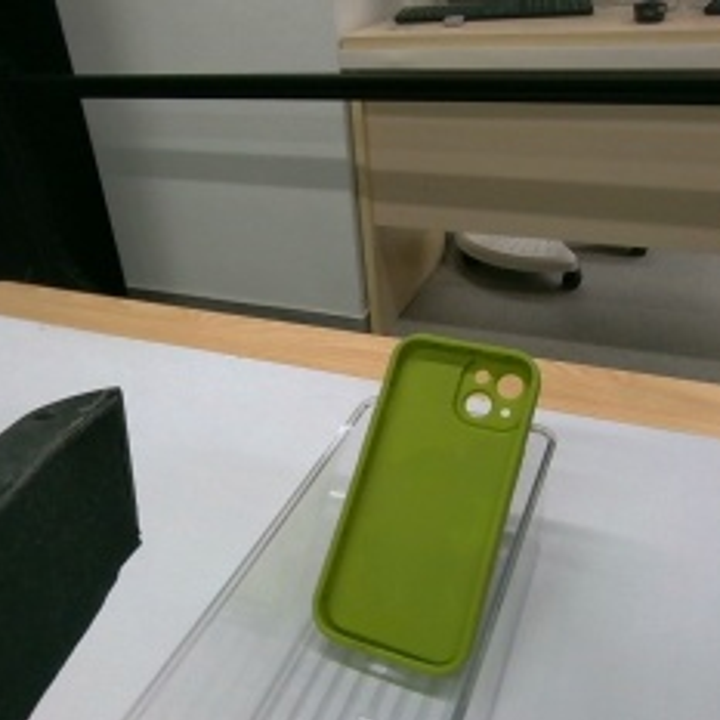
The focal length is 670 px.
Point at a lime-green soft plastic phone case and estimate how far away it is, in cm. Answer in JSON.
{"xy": [412, 551], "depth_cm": 31.0}
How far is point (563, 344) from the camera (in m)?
1.743
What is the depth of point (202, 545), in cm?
37.0
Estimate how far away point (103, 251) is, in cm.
164.3
